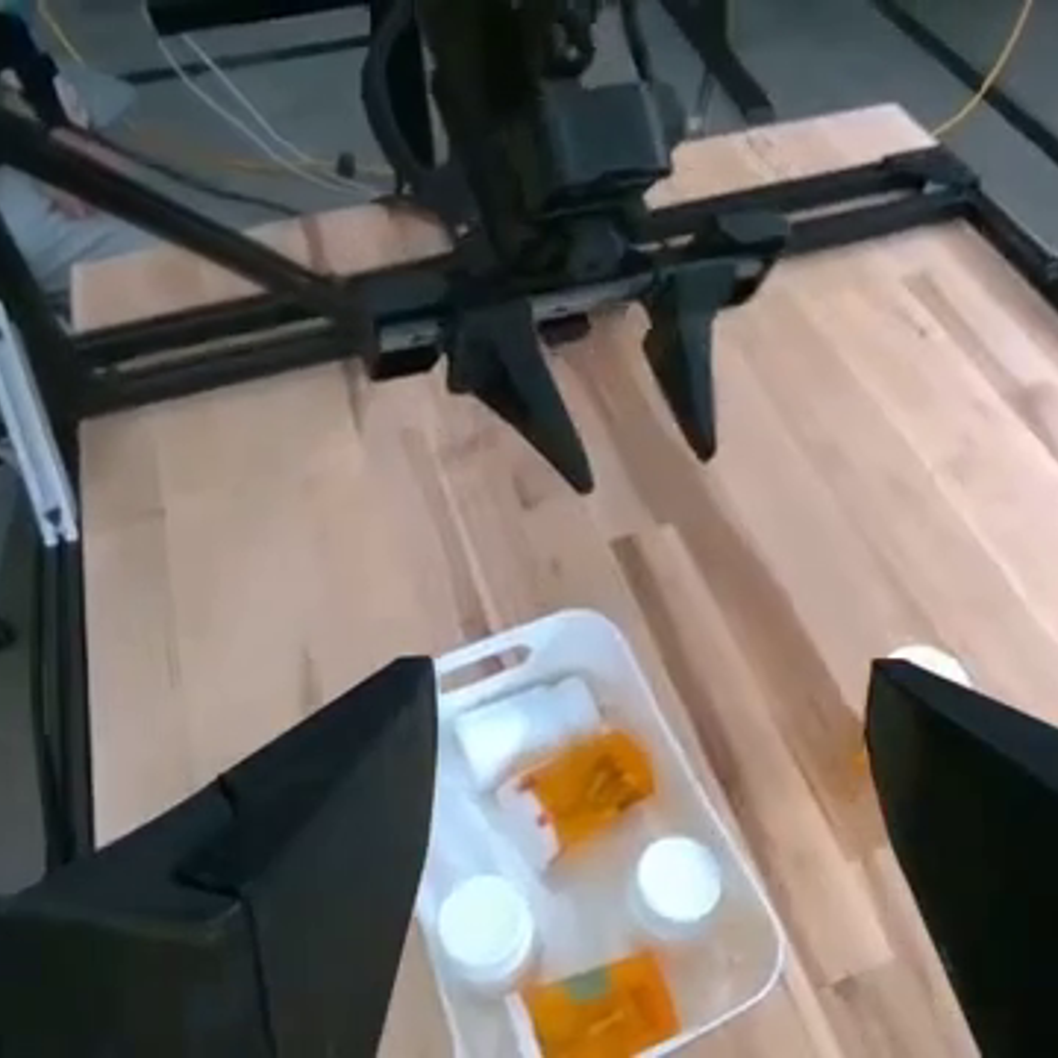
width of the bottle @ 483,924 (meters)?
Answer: 0.043 meters
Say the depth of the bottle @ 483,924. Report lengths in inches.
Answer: 15.6 inches
